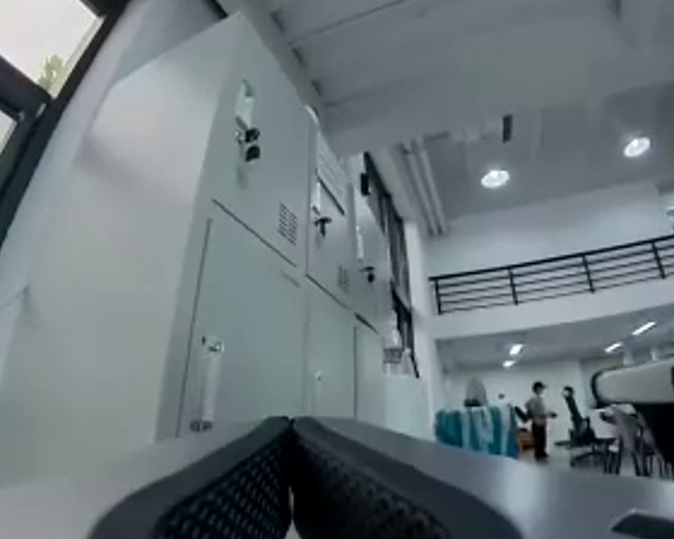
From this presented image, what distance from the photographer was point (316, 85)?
1.98 meters

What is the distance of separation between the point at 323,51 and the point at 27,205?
1646mm

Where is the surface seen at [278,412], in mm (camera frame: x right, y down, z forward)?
(-84, 215, 521)

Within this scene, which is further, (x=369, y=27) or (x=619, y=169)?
(x=619, y=169)

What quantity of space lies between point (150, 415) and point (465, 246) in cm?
732.4

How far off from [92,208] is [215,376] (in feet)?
1.21

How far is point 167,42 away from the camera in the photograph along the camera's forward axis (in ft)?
3.28

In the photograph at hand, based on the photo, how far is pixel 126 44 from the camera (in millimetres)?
838

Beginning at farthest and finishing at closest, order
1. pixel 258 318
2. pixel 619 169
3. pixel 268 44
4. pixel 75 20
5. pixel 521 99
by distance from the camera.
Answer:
pixel 619 169 > pixel 521 99 > pixel 268 44 > pixel 75 20 > pixel 258 318

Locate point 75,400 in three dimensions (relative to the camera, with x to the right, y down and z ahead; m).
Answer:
(-0.312, 0.168, 0.366)

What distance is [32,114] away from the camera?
744 millimetres

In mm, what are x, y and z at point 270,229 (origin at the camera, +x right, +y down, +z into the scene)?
(-107, -64, 580)

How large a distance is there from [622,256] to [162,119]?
7.80 m

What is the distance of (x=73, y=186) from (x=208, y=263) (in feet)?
1.39

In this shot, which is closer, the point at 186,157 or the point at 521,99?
the point at 186,157

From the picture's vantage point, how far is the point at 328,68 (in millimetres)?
1868

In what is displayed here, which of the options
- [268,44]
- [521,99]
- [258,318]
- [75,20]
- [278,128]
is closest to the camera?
[258,318]

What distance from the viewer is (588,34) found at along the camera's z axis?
64.05 inches

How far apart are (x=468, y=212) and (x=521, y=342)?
2688 mm

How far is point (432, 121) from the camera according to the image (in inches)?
75.95

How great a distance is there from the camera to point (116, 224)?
0.47 m

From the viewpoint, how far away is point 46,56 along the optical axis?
2.730ft

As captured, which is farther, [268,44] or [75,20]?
[268,44]
